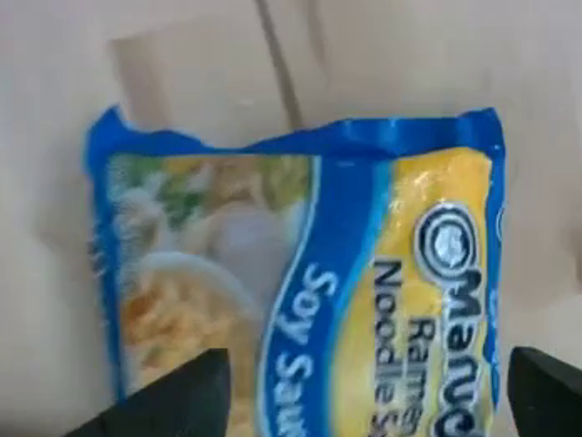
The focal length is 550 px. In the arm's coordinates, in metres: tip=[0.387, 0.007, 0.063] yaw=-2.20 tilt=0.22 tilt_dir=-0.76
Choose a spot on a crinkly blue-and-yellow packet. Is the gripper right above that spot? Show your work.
Crinkly blue-and-yellow packet: pixel (298, 251)
Going straight down, the gripper lands at: (366, 336)
Error right in the picture ≈ -0.019 m
Error up in the picture ≈ 0.022 m
Picture right, in the arm's axes = (cos(yaw), sin(yaw)) = (cos(-2.20), sin(-2.20)) = (-0.589, -0.808)
Picture up, in the arm's axes = (-sin(yaw), cos(yaw)) = (0.808, -0.589)
Move = error right · picture right + error up · picture up = -0.019 · (-0.589, -0.808) + 0.022 · (0.808, -0.589) = (0.029, 0.002) m
New position = tip + move = (0.387, 0.007) + (0.029, 0.002) = (0.416, 0.009) m
Distance to move = √(0.029² + 0.002²) = 0.029 m
Lined up (within 0.02 m)? 0.029 ≥ 0.02, so no
